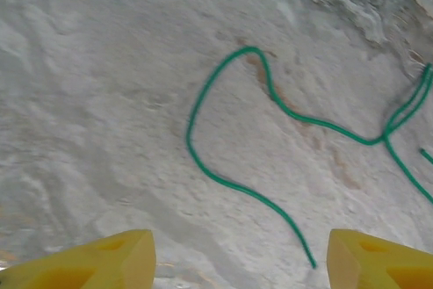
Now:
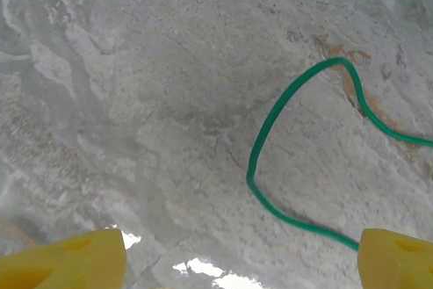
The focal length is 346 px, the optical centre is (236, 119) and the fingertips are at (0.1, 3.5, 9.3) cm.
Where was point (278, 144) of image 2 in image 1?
[206, 118]
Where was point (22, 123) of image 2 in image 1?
out of view
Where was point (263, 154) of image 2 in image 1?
[195, 125]
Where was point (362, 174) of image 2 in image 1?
[270, 144]
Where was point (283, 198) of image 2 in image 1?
[210, 161]
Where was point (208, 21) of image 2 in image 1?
[154, 17]
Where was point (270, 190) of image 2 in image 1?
[200, 155]
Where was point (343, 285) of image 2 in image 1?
[255, 231]
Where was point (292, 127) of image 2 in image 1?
[218, 106]
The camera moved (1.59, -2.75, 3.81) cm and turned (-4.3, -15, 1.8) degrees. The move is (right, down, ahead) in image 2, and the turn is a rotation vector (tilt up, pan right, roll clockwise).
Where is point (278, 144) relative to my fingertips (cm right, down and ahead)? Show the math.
Match in image 1: (206, 118)
Lens distortion: small
With the camera's turn undone = (206, 118) rotated by (4.3, 15, -1.8) degrees = (297, 91)
Shift in y = 91 - 144 = -53 px
Pixels from centre = 91 - 119 = -28 px
Depth = (focal length * move down - pixels from centre * move ahead) / shift = (346 * (-2.75) - (-28) * 3.81) / (-53) = (-951.5 - (-106.68)) / (-53) = -844.82 / (-53) = 15.9 cm
Right of the camera = (x - centre x) * depth / focal length = (278 - 236) * 15.9 / 346 = 1.9 cm
Down from the camera = (y - centre y) * depth / focal length = (144 - 119) * 15.9 / 346 = 1.1 cm
Offset = (right, down, depth) - fingertips = (1.9, 1.1, 15.9) - (0.1, 3.5, 9.3) = (1.8, -2.4, 6.6) cm
Between the fingers? no
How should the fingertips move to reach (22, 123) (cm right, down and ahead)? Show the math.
Match in image 1: out of view, so can't triangulate
Depth by eye: about 15.8 cm
Right of the camera = (x - centre x) * depth / focal length = (22 - 236) * 15.8 / 346 = -9.8 cm
Down from the camera = (y - centre y) * depth / focal length = (123 - 119) * 15.8 / 346 = 0.2 cm
Offset = (right, down, depth) - fingertips = (-9.8, 0.2, 15.8) - (0.1, 3.5, 9.3) = (-9.9, -3.3, 6.5) cm
Between the fingers? no
